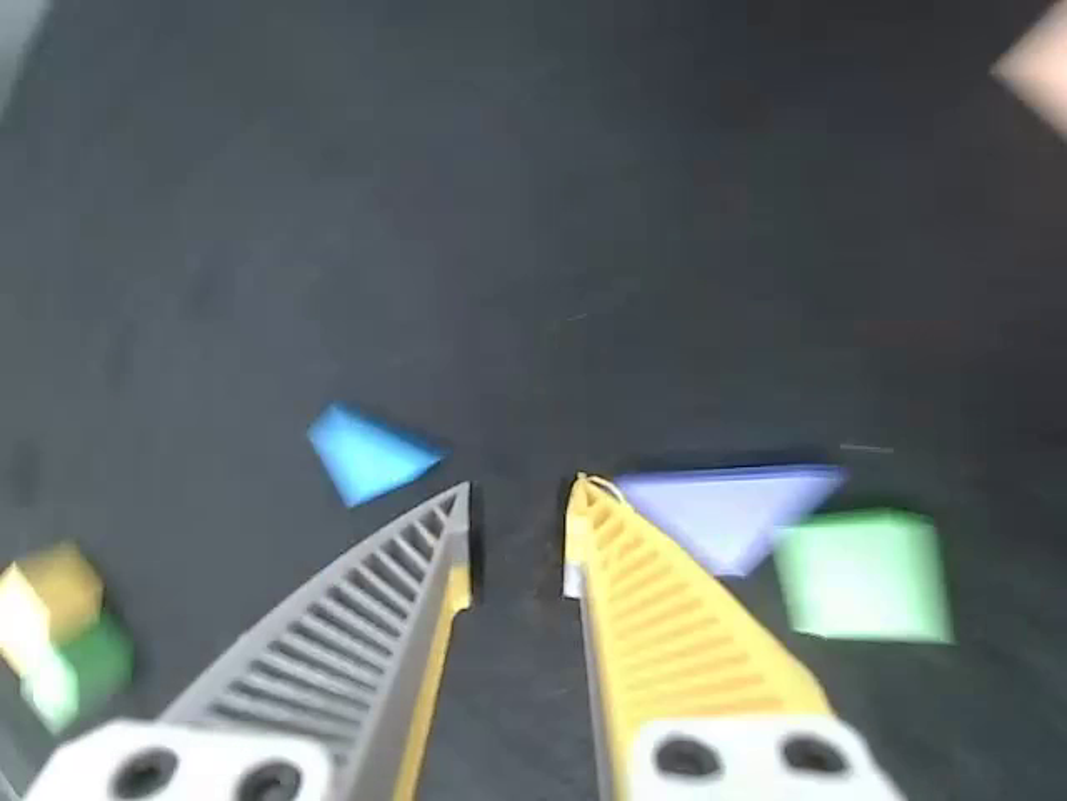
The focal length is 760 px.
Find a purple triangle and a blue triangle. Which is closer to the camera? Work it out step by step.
Purple triangle: at (726, 503), depth ≈ 23.5 cm
Blue triangle: at (370, 456), depth ≈ 28.2 cm
Comparison: 23.5 < 28.2
Closer: purple triangle
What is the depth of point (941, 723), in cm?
22.8
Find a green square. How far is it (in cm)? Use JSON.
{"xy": [866, 576], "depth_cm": 21.7}
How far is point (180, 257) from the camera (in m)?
0.296
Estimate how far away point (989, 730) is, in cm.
22.4
